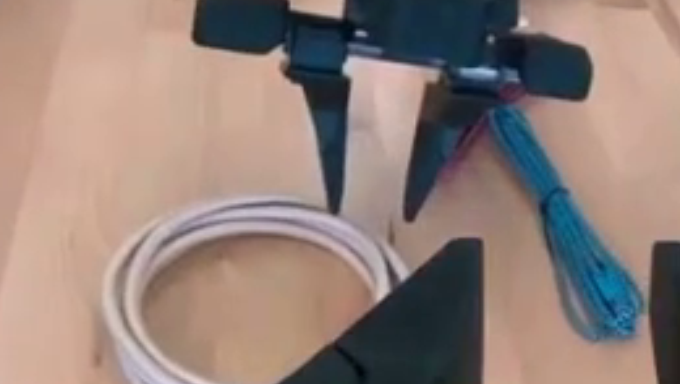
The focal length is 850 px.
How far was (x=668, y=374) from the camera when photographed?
95mm

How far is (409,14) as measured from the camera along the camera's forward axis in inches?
15.05

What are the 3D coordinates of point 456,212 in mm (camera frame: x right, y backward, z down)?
(66, -476, 12)

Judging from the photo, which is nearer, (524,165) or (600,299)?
(600,299)

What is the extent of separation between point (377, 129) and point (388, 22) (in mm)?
140

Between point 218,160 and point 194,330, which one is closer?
point 194,330

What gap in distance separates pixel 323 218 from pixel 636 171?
0.202m

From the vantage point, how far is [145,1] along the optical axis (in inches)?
23.29

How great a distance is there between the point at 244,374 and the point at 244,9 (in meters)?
0.162

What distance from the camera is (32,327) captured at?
1.355 ft

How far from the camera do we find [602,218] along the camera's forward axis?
0.482 metres

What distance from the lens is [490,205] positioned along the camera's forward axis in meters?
0.483

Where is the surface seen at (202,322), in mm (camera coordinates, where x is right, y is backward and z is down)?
(-61, -419, 60)

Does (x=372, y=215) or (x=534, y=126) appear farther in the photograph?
(x=534, y=126)

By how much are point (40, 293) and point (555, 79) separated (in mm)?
261

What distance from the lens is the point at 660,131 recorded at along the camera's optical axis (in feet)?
1.769

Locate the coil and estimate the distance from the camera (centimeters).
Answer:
(244, 293), 43.0 centimeters

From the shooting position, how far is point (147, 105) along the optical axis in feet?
1.710
